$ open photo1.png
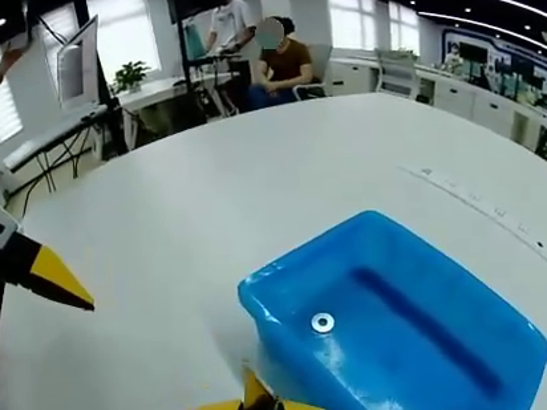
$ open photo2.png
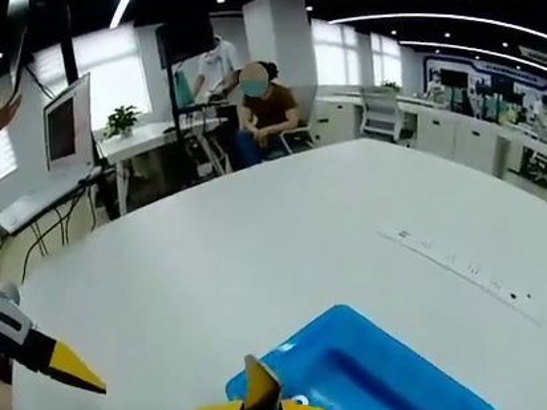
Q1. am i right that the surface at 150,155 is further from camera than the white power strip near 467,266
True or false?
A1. True.

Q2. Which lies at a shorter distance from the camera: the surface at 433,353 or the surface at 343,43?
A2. The surface at 433,353.

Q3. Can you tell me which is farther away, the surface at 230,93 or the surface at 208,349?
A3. The surface at 230,93.

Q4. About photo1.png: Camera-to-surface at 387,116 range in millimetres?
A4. 636 mm.

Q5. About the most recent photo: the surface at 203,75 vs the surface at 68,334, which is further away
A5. The surface at 203,75.

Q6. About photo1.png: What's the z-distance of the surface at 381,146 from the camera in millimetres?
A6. 459 mm.

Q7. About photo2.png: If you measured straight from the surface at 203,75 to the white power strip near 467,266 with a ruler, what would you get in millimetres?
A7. 2677 mm.

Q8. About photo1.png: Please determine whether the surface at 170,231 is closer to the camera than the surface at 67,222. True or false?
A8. True.

